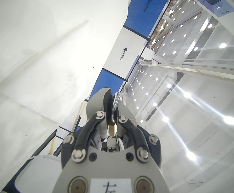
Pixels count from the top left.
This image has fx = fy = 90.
How far is the surface at <199, 21> from where the picture was taken?
It's 21.0 feet away.
What depth would a depth sensor at the camera report for the surface at <134, 51>?
That's 9.3 feet.
Please determine whether the surface at <146, 95> is closer to the camera than the surface at <199, 157>. Yes or no?
no
Which is the closer of the two, the surface at <123, 27> or the surface at <169, 92>?
The surface at <123, 27>, it seems.
Estimate the distance between the camera and the surface at <160, 53>.
I'd say 37.3 feet.
